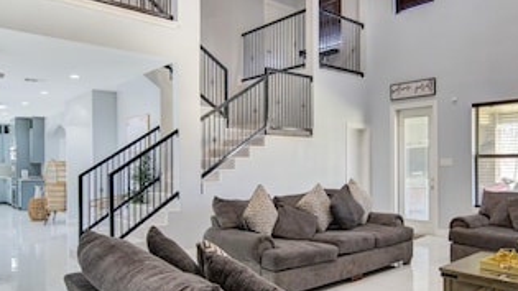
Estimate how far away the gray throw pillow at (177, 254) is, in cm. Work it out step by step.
Edges: (147, 233), (200, 275)
Physical size: about 33.7 cm
Size in pixels = sqrt((200 - 147)^2 + (275 - 233)^2) = 68 px
Focal length: about 430 px
Depth = focal length * physical size / size in pixels = 430 * 33.7 / 68 = 213.1 cm
